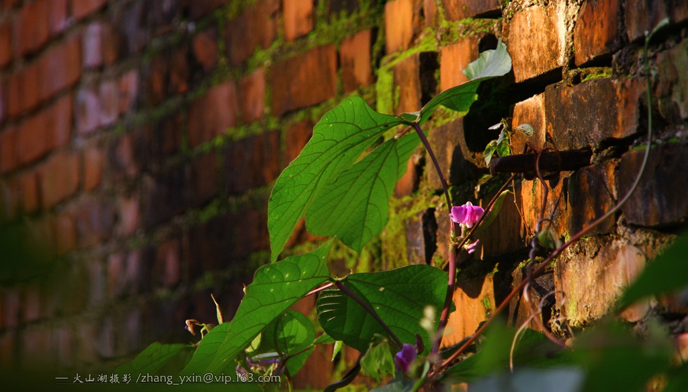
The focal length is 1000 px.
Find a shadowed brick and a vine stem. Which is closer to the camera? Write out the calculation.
Shadowed brick: pixel (304, 79), depth: about 126.0 cm
Vine stem: pixel (577, 235), depth: about 72.5 cm
Comparison: 72.5 < 126.0
Closer to the camera: vine stem
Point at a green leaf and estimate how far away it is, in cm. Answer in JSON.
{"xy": [322, 164], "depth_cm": 88.8}
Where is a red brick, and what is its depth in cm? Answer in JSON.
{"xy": [592, 111], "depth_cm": 80.0}
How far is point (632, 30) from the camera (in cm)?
76.4
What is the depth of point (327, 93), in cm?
121.9
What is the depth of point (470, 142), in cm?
95.5
